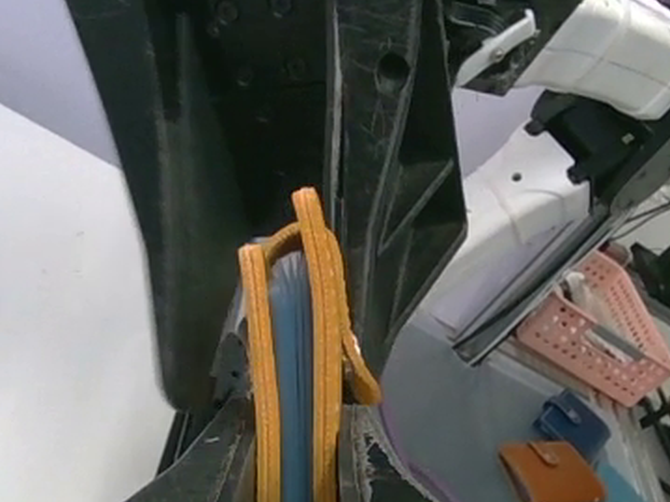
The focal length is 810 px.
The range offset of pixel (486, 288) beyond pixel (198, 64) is 66.3 cm.
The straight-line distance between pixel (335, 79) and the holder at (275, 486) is 11.4 cm.
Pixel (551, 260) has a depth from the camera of 84.3 cm.
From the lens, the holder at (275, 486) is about 11.3 cm away.
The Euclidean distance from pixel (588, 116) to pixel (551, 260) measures 31.4 cm.
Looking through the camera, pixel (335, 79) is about 20.0 cm away.
